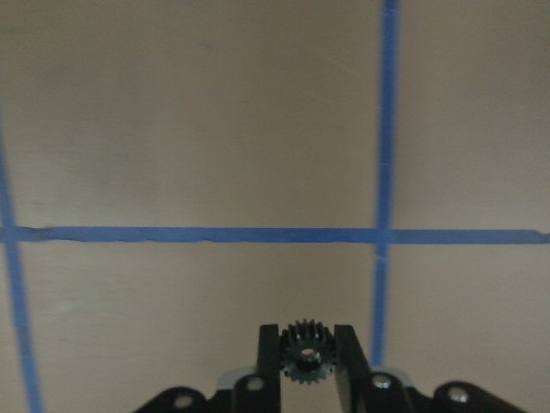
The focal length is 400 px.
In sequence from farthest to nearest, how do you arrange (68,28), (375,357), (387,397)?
(375,357) > (68,28) > (387,397)

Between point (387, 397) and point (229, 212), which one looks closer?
point (387, 397)

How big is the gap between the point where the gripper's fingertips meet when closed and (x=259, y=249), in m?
0.11

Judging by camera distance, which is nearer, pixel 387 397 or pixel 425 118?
pixel 387 397

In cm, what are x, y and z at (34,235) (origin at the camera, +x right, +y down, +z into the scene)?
(-15.4, 1.8, 25.3)

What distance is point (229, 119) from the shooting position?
24.5 centimetres

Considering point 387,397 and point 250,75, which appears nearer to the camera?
point 387,397

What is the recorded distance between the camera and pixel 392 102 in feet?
0.82

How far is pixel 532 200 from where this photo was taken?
0.27m

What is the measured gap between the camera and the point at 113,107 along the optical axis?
0.789 feet

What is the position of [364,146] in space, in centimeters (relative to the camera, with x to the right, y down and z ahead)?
(5.6, -3.8, 25.3)

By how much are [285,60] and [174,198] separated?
0.357 feet

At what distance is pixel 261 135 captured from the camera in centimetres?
24.9

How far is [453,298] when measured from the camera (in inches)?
10.95

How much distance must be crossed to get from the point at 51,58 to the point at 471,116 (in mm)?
258

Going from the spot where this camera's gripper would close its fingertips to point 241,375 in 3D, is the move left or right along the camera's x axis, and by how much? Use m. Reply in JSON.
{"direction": "left", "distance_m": 0.022}

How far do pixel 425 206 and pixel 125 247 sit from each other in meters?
0.20

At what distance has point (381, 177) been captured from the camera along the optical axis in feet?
0.85

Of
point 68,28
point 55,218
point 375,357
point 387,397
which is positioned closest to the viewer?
point 387,397

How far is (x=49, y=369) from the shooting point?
27.2cm

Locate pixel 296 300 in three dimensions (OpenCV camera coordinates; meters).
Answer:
(0.014, 0.064, 0.272)

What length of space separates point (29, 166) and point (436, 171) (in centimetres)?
25.5

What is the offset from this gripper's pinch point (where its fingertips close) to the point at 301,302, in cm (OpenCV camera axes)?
(0.5, 0.8, 11.2)

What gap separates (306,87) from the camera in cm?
24.4

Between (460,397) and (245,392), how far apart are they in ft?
0.18

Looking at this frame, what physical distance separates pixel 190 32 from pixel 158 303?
17.2cm

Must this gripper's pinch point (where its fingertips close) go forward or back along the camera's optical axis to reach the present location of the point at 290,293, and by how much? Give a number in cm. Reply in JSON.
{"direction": "forward", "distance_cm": 11.0}
